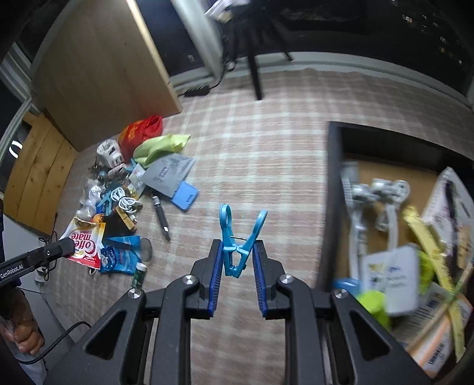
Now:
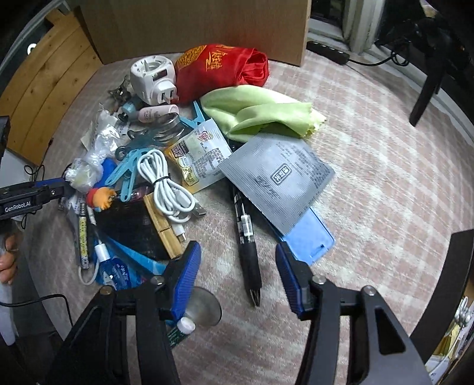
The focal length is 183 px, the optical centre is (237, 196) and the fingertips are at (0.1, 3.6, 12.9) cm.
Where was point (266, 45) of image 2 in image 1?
[159, 111]
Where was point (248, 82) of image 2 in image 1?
[148, 137]
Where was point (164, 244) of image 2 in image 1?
[126, 225]
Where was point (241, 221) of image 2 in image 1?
[154, 200]
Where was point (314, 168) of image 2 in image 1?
[180, 162]
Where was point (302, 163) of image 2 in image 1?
[174, 162]
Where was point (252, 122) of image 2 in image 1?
[150, 156]
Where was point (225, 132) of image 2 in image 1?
[143, 166]
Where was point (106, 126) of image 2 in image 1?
[92, 186]
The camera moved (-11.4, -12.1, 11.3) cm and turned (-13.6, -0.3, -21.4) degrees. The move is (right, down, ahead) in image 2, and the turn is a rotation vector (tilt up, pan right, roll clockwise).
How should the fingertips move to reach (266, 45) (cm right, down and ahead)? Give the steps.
In image 1: (159, 111)
Lens distortion: too large to triangulate
Estimated depth ≈ 17.2 cm
Right of the camera ≈ 3.7 cm
Down from the camera ≈ -19.4 cm
From the fingertips = (right, down, depth) - fingertips = (3.7, -19.4, 17.2) - (0.1, 3.6, 12.9) = (3.6, -23.0, 4.3) cm
Between the fingers? no
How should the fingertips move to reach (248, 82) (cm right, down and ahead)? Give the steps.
In image 1: (148, 137)
Lens distortion: too large to triangulate
Estimated depth ≈ 15.0 cm
Right of the camera ≈ 1.0 cm
Down from the camera ≈ -11.0 cm
From the fingertips = (right, down, depth) - fingertips = (1.0, -11.0, 15.0) - (0.1, 3.6, 12.9) = (0.9, -14.6, 2.1) cm
Between the fingers? no
